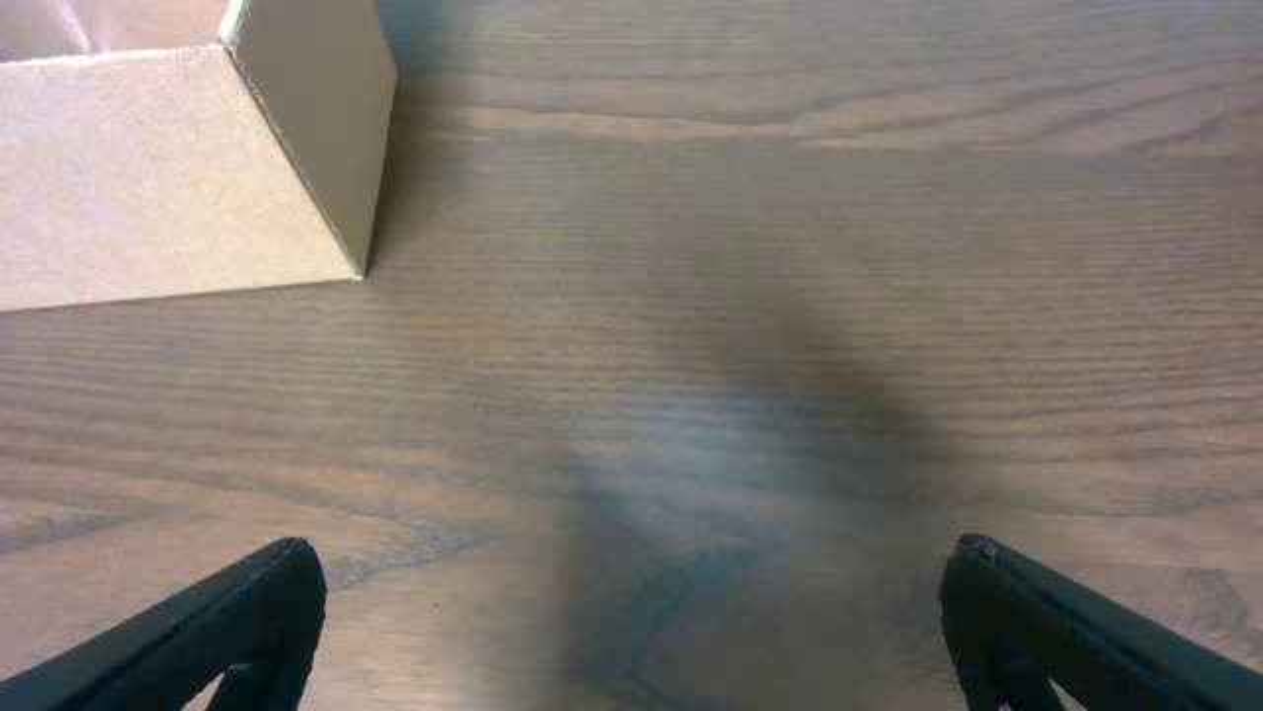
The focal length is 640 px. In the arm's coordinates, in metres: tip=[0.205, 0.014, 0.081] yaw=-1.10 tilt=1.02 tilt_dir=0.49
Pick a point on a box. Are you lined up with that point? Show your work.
Box: at (194, 109)
Going straight down, the gripper lands at: (636, 675)
Offset right in the picture ≈ -0.124 m
Offset up in the picture ≈ 0.131 m
Picture right, in the arm's axes = (cos(yaw), sin(yaw)) = (cos(-1.10), sin(-1.10)) = (0.454, -0.891)
Picture up, in the arm's axes = (-sin(yaw), cos(yaw)) = (0.891, 0.454)
Move = offset right × picture right + offset up × picture up = -0.124 × (0.454, -0.891) + 0.131 × (0.891, 0.454) = (0.060, 0.170) m
New position = tip + move = (0.205, 0.014) + (0.060, 0.170) = (0.265, 0.184) m
Distance to move = √(0.060² + 0.170²) = 0.180 m
Lined up (within 0.02 m)? 0.180 ≥ 0.02, so no
